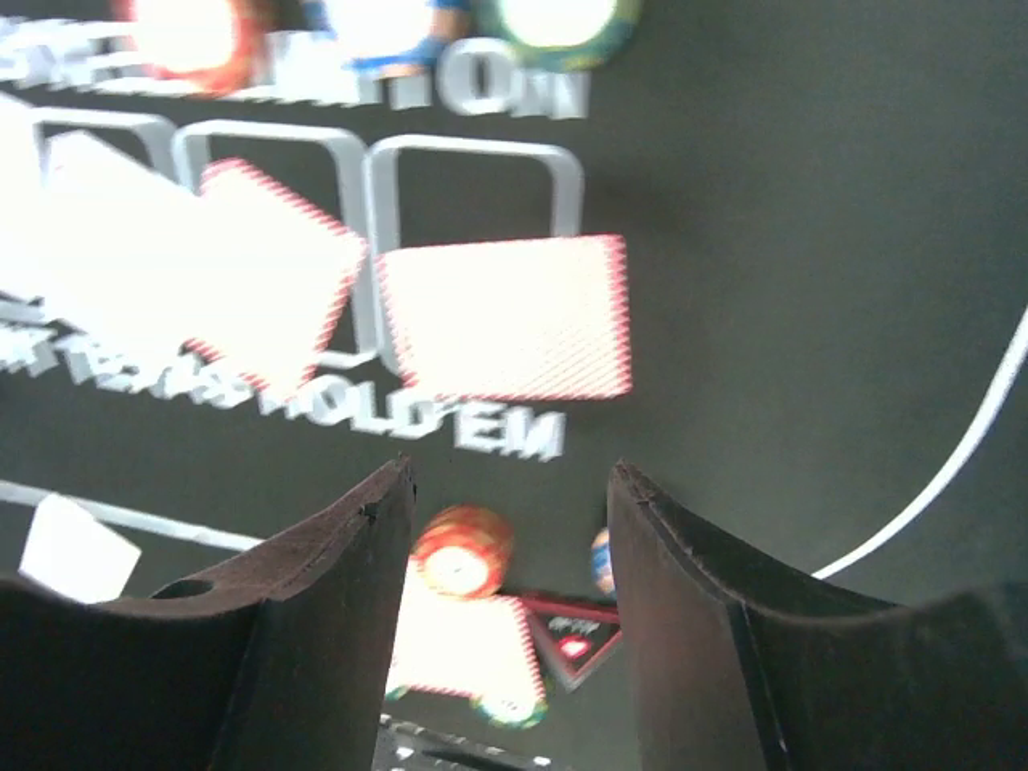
Input: Estimate the actual length of the red-backed card. In inches, please. Just the number.
Output: 3.8
Input: When you look at this photo, can you tell me which of the two, the triangular marker or the red-backed card, is positioned farther away from the camera that took it?
Output: triangular marker
Input: Teleop here, how wide is the red-backed card so I can set the jaws? In inches, please. Just the number.
Output: 2.6
Input: how far apart the triangular marker at [571, 632] and the red-backed card at [506, 315]
In inches, please. Just the number.
Output: 6.5
